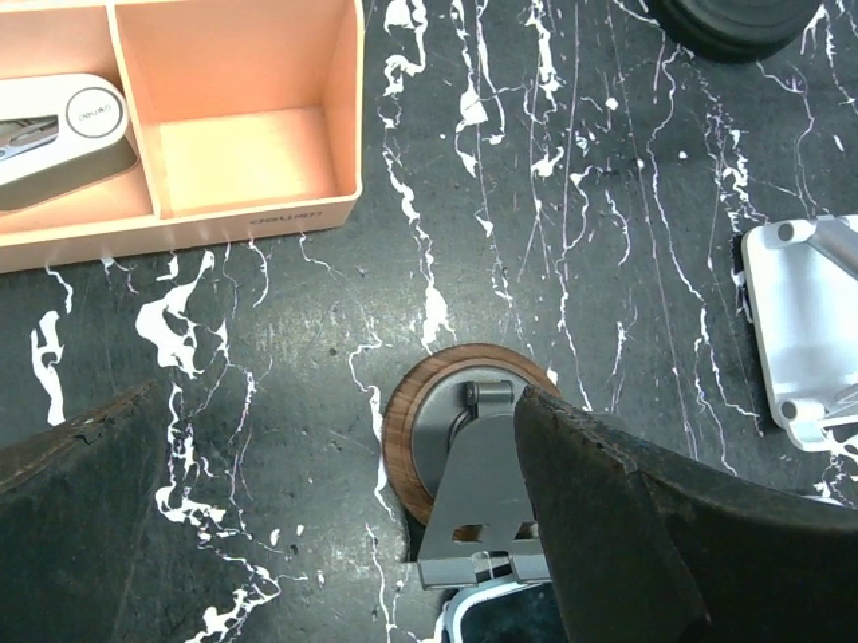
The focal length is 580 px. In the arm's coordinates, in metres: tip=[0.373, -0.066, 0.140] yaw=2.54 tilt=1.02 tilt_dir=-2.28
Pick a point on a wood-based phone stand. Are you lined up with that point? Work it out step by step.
Wood-based phone stand: at (468, 449)
Going straight down, the gripper lands at: (299, 399)
Offset right in the image ≈ 0.056 m
Offset up in the image ≈ -0.018 m
Image right, in the arm's axes = (cos(yaw), sin(yaw)) = (cos(2.54), sin(2.54)) = (-0.824, 0.566)
Image up, in the arm's axes = (-sin(yaw), cos(yaw)) = (-0.566, -0.824)
Move = offset right × image right + offset up × image up = 0.056 × (-0.824, 0.566) + (-0.018) × (-0.566, -0.824) = (-0.036, 0.047) m
Goal = tip + move = (0.373, -0.066) + (-0.036, 0.047) = (0.337, -0.019) m
Length of the move = √((-0.036)² + 0.047²) = 0.059 m
Lined up (within 0.02 m)? 0.059 ≥ 0.02, so no
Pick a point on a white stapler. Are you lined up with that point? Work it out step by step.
White stapler: at (40, 121)
Going straight down, the gripper lands at: (299, 399)
Offset right in the image ≈ -0.104 m
Offset up in the image ≈ 0.104 m
Image right, in the arm's axes = (cos(yaw), sin(yaw)) = (cos(2.54), sin(2.54)) = (-0.824, 0.566)
Image up, in the arm's axes = (-sin(yaw), cos(yaw)) = (-0.566, -0.824)
Move = offset right × image right + offset up × image up = -0.104 × (-0.824, 0.566) + 0.104 × (-0.566, -0.824) = (0.027, -0.145) m
Goal = tip + move = (0.373, -0.066) + (0.027, -0.145) = (0.400, -0.211) m
Length of the move = √(0.027² + (-0.145)²) = 0.147 m
Lined up (within 0.02 m)? 0.147 ≥ 0.02, so no
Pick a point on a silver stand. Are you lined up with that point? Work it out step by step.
Silver stand: at (825, 328)
Going straight down, the gripper lands at: (299, 399)
Offset right in the image ≈ 0.280 m
Offset up in the image ≈ 0.038 m
Image right, in the arm's axes = (cos(yaw), sin(yaw)) = (cos(2.54), sin(2.54)) = (-0.824, 0.566)
Image up, in the arm's axes = (-sin(yaw), cos(yaw)) = (-0.566, -0.824)
Move = offset right × image right + offset up × image up = 0.280 × (-0.824, 0.566) + 0.038 × (-0.566, -0.824) = (-0.252, 0.127) m
Goal = tip + move = (0.373, -0.066) + (-0.252, 0.127) = (0.121, 0.061) m
Length of the move = √((-0.252)² + 0.127²) = 0.282 m
Lined up (within 0.02 m)? 0.282 ≥ 0.02, so no
